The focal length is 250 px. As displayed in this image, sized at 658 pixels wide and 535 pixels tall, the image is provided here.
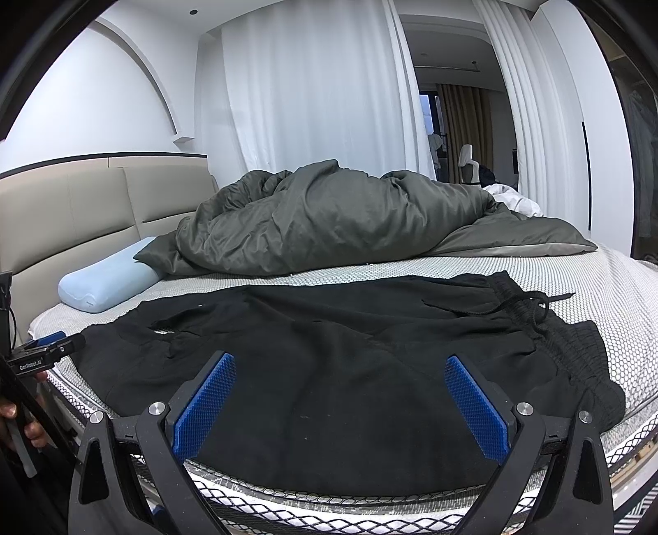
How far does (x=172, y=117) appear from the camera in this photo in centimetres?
143.8

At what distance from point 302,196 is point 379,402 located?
2.220 feet

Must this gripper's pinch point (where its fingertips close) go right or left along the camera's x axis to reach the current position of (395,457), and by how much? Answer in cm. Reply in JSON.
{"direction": "right", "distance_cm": 3.9}

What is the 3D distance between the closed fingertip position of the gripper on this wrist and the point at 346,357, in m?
0.12

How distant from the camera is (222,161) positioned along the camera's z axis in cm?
200.0

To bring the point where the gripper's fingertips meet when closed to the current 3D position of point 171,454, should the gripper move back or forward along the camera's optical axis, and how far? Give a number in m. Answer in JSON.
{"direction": "back", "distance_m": 0.082}

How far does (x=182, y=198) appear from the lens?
5.122ft

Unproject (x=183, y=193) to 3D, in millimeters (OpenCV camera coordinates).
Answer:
(-1187, -673, 1577)

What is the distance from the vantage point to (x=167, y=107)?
136.0 cm

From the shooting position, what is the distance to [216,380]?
0.09m

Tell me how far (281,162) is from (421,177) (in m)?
1.58

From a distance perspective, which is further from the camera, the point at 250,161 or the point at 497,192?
the point at 250,161

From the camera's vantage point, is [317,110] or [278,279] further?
[317,110]

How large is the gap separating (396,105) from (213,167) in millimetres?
1719

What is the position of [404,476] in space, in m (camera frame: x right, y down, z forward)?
(0.044, 0.134, 0.134)

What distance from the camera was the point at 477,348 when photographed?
0.795 feet

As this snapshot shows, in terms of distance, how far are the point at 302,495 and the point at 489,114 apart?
495.4cm

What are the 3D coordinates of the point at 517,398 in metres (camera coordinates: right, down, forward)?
(0.150, 0.099, 0.160)

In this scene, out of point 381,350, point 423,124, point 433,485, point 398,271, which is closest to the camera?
point 433,485

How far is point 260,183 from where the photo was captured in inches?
42.16

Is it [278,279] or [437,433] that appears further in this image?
[278,279]

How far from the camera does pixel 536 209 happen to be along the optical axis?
1.00 m

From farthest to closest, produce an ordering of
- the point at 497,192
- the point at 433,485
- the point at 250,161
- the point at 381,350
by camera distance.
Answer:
the point at 250,161, the point at 497,192, the point at 381,350, the point at 433,485

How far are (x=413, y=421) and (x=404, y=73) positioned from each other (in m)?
2.19

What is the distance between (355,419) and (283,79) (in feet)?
8.07

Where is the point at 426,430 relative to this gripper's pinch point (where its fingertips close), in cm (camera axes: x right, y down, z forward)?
(6.4, 7.4, 3.0)

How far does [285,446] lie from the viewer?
169 millimetres
